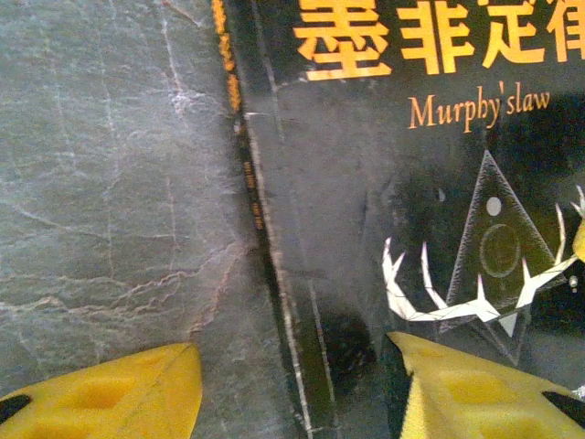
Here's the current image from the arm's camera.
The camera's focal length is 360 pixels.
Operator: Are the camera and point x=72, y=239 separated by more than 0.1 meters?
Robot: no
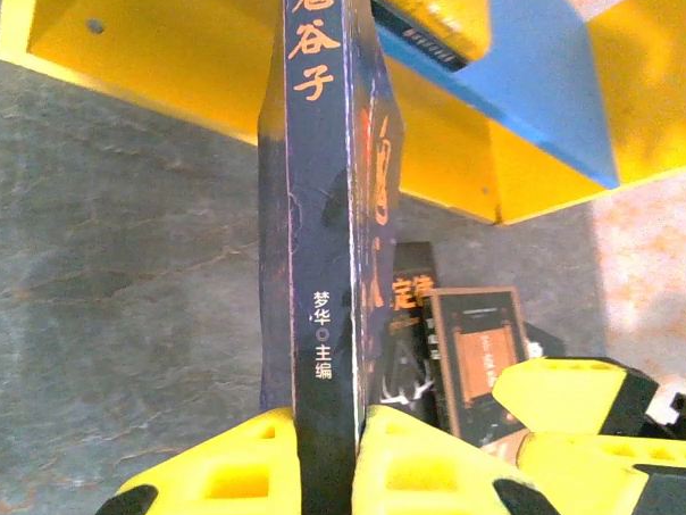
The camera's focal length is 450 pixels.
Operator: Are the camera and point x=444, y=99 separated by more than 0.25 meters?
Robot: yes
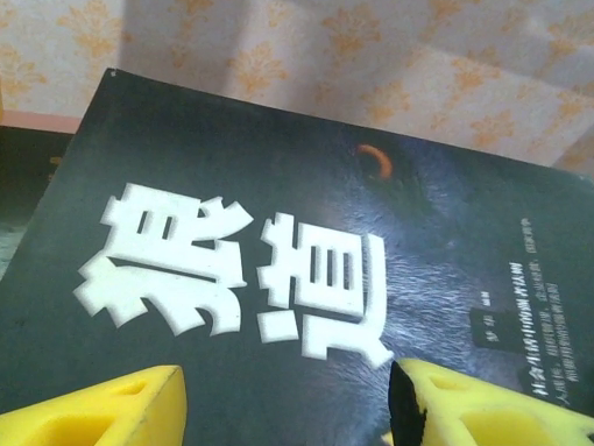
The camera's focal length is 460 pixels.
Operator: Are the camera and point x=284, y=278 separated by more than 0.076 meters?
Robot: yes
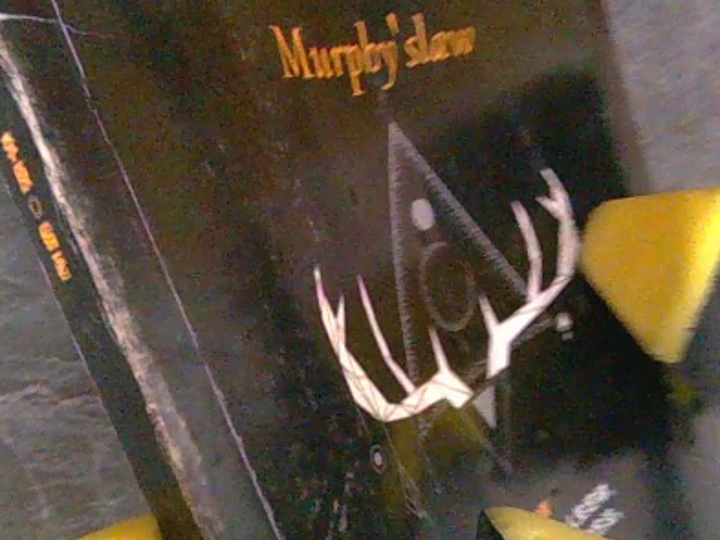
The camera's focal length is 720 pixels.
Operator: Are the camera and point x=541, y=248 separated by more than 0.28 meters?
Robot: no
